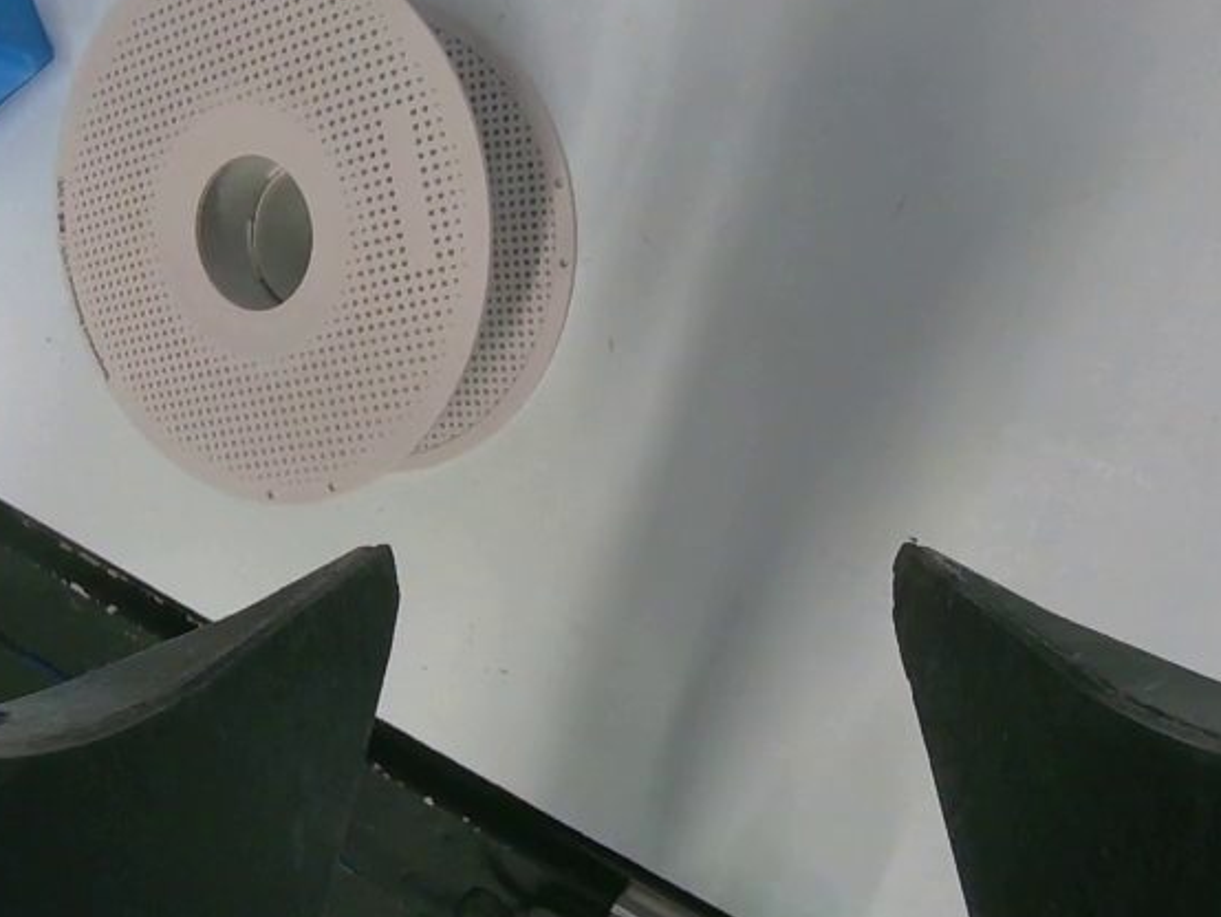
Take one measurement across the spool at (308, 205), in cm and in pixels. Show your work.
Real span ≈ 20.3 cm
Edge pixels: (69, 279), (553, 130)
Span in pixels = √((553 − 69)² + (279 − 130)²) = 506 px
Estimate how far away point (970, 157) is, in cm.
28.1
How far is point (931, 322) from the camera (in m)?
0.294
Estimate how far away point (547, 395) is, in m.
0.351
